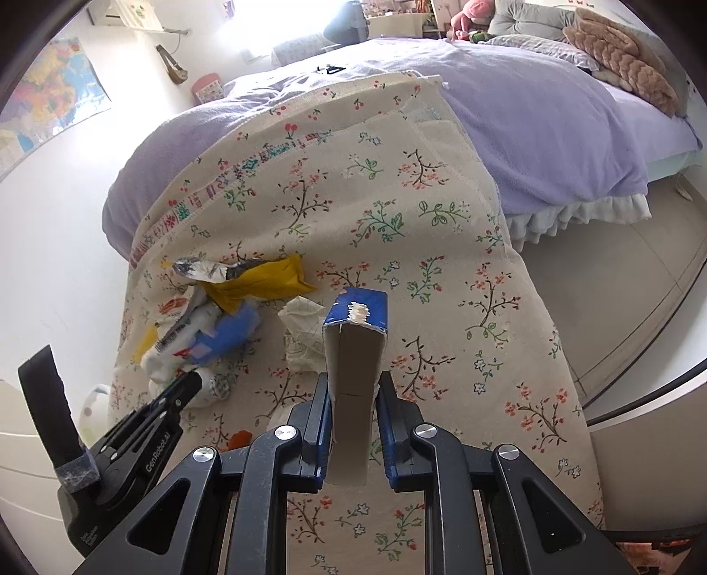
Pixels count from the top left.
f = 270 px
**What's the range from the camera to the surface at (432, 343)?**
0.218 m

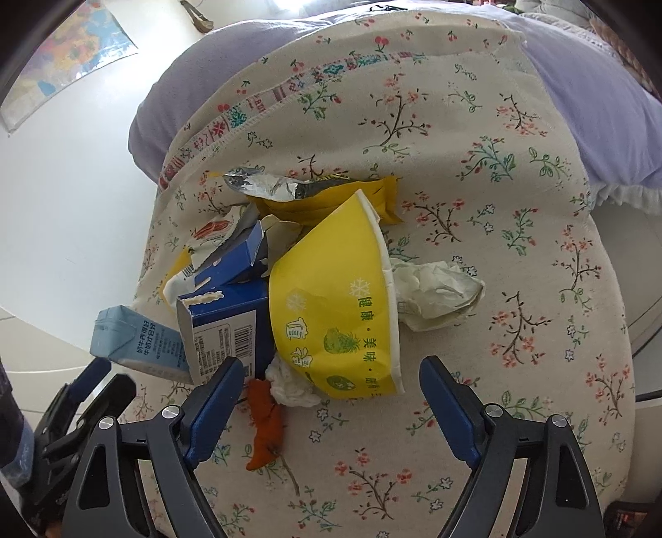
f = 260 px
**What's the range from the camera to the surface at (204, 118)?**
0.175 m

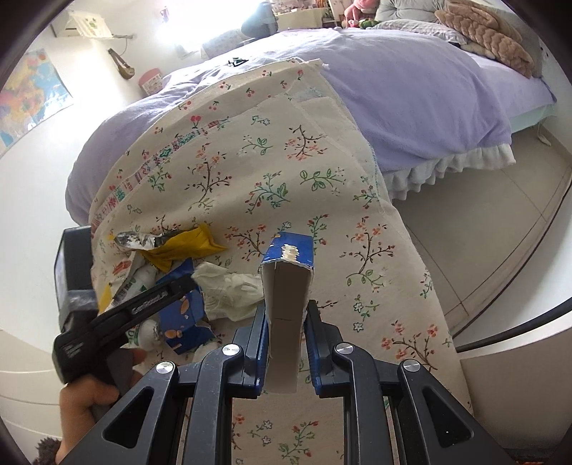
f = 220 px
**What's the range from the camera to the surface at (218, 96)?**
0.212 m

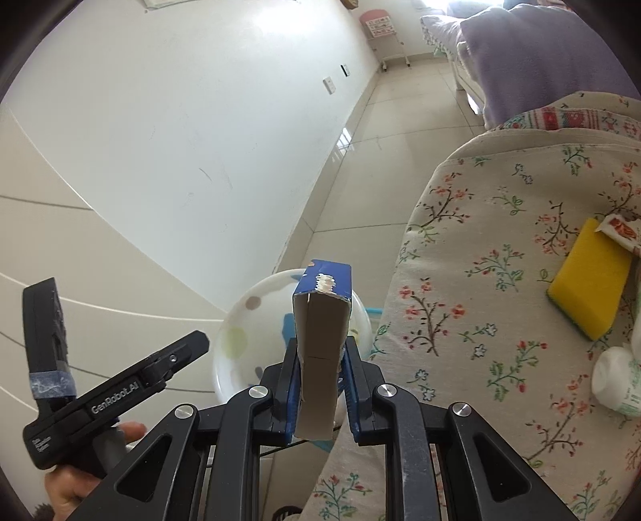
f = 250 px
**What's the range from the camera to the surface at (273, 410)?**
0.073 m

